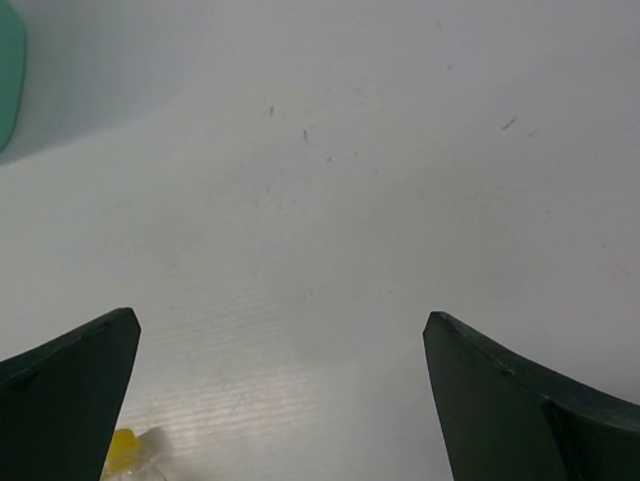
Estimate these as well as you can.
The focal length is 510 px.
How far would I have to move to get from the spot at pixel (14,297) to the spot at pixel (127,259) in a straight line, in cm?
10.0 cm.
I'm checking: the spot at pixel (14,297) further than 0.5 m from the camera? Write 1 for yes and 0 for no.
0
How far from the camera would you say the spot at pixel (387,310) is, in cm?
33.6 cm.
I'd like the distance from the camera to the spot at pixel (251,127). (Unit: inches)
15.7 in.
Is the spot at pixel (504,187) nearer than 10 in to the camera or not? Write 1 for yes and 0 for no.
0
